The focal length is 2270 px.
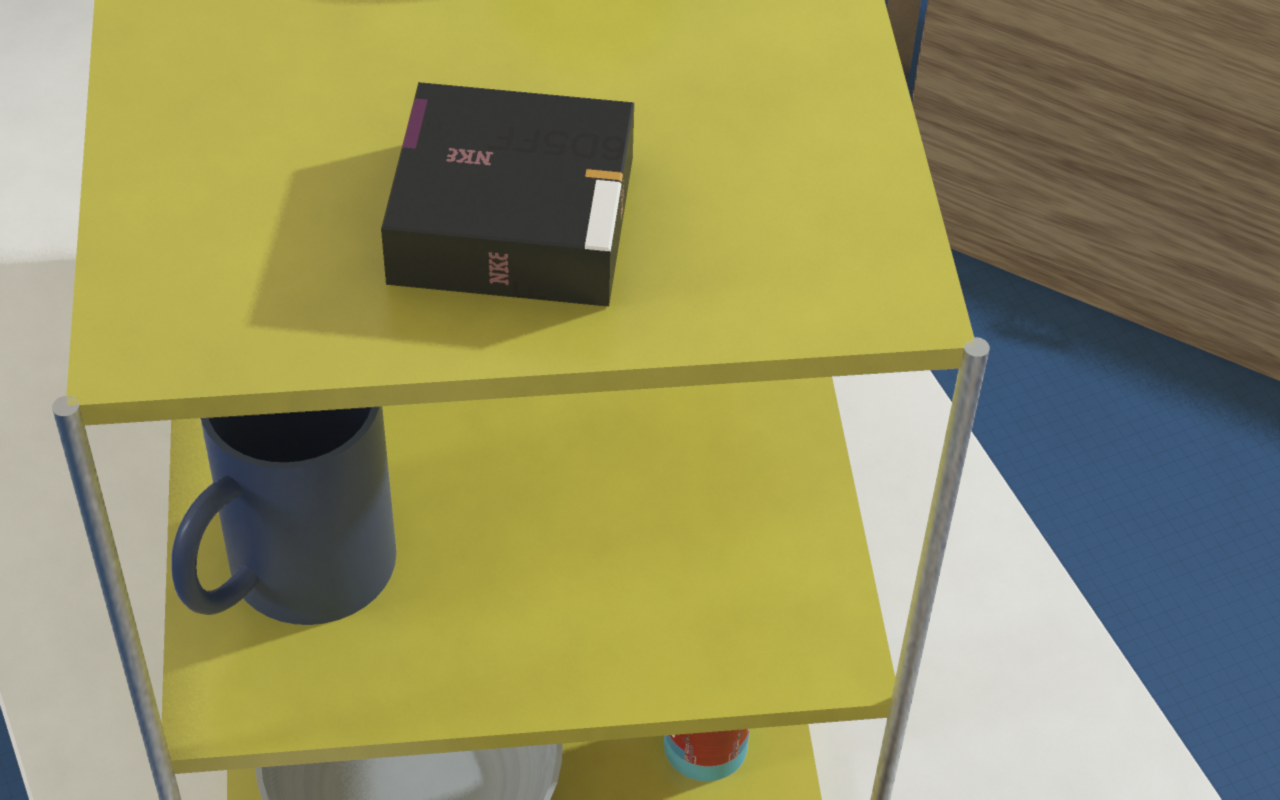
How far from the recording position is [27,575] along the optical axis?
1257 millimetres

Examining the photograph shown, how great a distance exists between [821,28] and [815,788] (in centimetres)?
45.7

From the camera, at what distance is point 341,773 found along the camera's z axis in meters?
1.164

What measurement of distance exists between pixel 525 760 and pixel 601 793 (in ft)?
0.141

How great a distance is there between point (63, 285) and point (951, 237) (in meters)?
1.114

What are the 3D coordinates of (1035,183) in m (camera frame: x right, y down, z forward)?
(0.379, -0.208, 2.174)

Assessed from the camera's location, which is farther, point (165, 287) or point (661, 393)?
point (661, 393)

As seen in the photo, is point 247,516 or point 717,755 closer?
point 247,516

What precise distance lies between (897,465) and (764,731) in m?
0.207

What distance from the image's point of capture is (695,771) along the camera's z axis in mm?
1166

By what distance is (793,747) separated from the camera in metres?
1.186

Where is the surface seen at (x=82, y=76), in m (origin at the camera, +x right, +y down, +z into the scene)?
(-0.373, -0.216, 1.516)

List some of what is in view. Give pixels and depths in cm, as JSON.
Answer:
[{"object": "mug", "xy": [293, 515], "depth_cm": 89.8}]

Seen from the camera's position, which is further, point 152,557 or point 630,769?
point 152,557

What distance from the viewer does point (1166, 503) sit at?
209.6 cm

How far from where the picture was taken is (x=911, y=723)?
3.970 ft

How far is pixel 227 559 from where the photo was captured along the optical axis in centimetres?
97.8

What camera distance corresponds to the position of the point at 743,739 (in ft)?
3.797
